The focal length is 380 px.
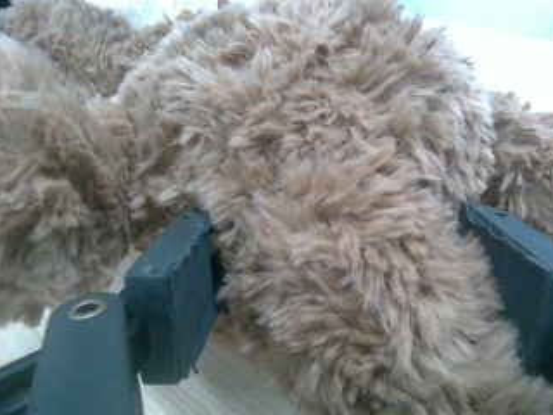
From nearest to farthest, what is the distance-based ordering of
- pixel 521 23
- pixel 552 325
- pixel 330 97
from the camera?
pixel 552 325 < pixel 330 97 < pixel 521 23

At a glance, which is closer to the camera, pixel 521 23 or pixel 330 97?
pixel 330 97

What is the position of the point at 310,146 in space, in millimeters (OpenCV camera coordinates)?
(8, -14, 83)

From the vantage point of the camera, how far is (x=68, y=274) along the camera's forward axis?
3.51 inches

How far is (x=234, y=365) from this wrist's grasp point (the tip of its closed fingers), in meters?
0.071

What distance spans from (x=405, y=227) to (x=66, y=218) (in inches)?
2.85

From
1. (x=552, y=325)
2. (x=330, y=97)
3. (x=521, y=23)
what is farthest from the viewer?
(x=521, y=23)

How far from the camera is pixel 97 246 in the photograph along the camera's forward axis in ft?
0.306

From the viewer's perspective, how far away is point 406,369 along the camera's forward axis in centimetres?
6.6

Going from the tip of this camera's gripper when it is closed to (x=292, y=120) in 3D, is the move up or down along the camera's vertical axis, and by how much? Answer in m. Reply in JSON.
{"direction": "up", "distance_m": 0.026}

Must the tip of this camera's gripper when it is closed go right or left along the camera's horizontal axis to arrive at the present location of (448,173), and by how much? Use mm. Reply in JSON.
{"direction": "right", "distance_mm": 23}

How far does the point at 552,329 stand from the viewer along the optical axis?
6.4 centimetres

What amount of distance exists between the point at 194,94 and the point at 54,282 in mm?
53

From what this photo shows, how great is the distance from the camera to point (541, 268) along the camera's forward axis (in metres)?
0.064

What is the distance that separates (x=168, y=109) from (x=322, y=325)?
62 millimetres

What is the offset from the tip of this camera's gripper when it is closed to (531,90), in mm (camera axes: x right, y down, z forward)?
(197, -105, 188)

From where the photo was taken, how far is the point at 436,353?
0.067 m

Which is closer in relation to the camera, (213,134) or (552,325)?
(552,325)

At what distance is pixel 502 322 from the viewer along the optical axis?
0.071 meters

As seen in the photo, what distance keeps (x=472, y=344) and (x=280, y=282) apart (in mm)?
39

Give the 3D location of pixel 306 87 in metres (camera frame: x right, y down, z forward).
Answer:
(0.007, -0.027, 0.085)

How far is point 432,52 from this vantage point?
0.087 meters

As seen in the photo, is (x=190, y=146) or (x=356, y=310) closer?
(x=356, y=310)

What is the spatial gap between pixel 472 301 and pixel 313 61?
6.3 cm

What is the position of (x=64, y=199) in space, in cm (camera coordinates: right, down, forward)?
(-4.5, -0.2, 8.5)

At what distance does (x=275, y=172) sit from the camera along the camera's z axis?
83 millimetres

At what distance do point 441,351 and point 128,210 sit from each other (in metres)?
0.078
